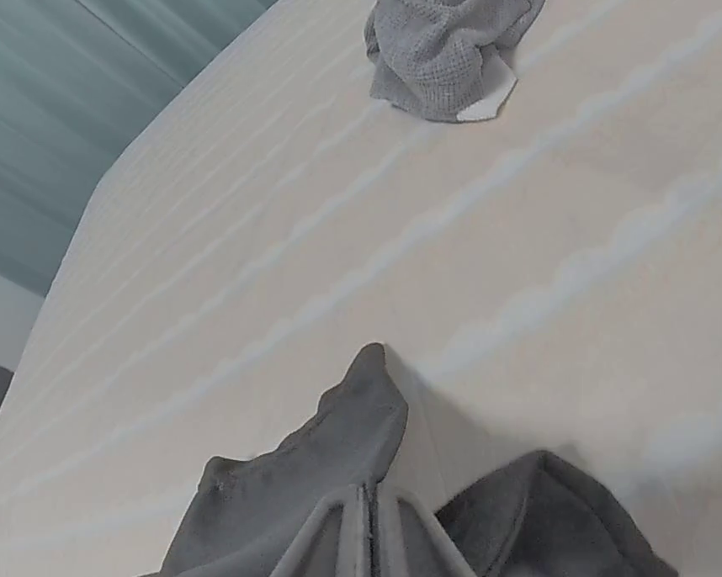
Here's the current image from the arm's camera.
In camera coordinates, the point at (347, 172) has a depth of 31.5 cm.
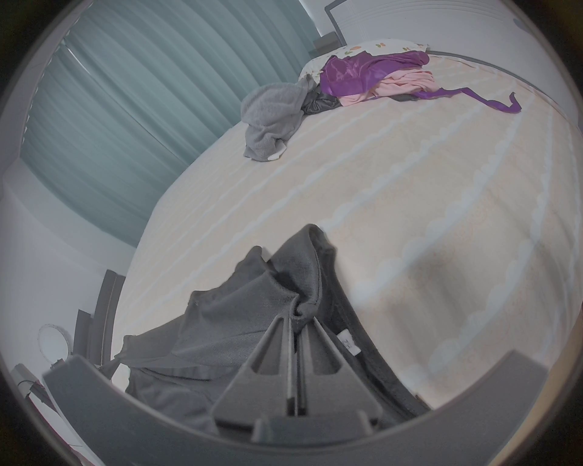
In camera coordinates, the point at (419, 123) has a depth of 16.6 cm.
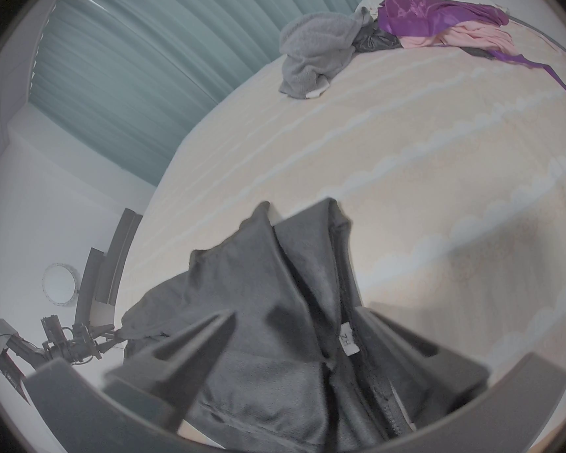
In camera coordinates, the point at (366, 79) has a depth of 19.0 cm.
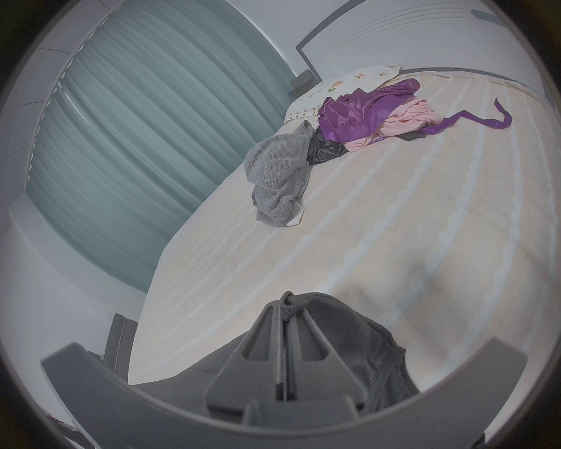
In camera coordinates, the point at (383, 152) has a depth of 24.4 cm.
